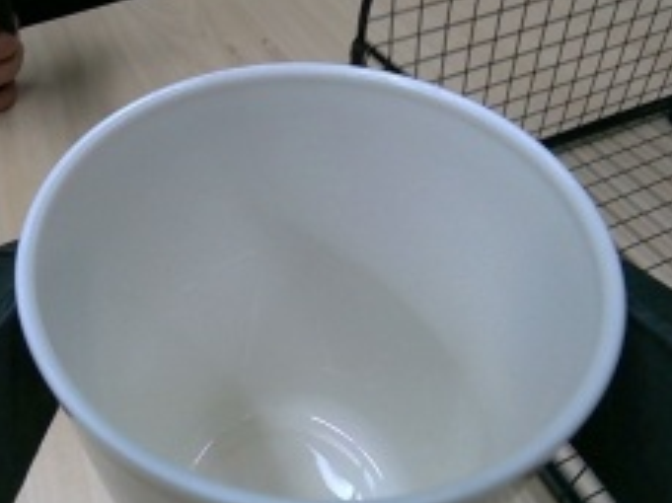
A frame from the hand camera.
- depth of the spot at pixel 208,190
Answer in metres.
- It's about 0.096 metres away.
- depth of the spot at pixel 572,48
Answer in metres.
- It's about 0.428 metres away.
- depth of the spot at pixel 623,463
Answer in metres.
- It's about 0.077 metres away.
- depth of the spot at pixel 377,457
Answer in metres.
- It's about 0.126 metres away.
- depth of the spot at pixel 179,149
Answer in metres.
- It's about 0.089 metres away.
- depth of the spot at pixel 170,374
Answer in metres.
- It's about 0.106 metres away.
